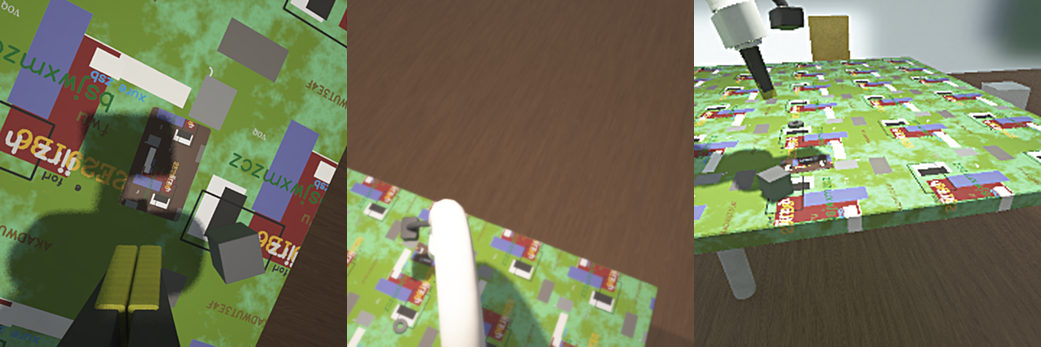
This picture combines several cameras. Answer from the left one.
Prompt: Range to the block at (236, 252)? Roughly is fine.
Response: Depth: 18 centimeters.

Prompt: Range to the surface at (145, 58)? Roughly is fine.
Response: Depth: 19 centimeters.

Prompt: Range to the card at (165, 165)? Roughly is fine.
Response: Depth: 20 centimeters.

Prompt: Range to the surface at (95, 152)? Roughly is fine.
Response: Depth: 19 centimeters.

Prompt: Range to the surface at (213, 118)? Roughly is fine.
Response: Depth: 21 centimeters.

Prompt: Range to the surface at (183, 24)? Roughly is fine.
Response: Depth: 20 centimeters.

